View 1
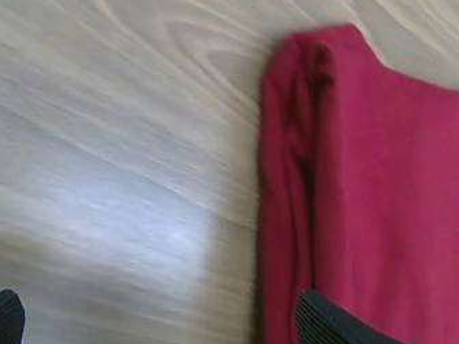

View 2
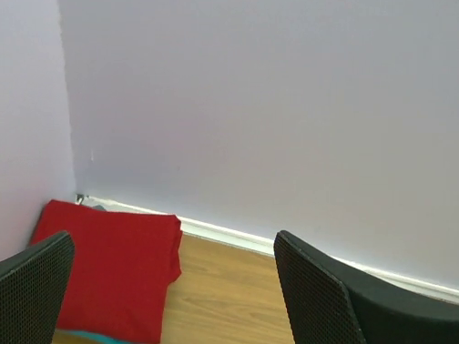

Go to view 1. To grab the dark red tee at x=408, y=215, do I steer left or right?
Right
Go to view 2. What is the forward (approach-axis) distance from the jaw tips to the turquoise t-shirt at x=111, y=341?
8.3 cm
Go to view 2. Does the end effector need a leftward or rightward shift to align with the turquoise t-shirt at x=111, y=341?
Left
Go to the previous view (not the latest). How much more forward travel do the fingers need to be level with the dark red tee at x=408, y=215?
12.1 cm
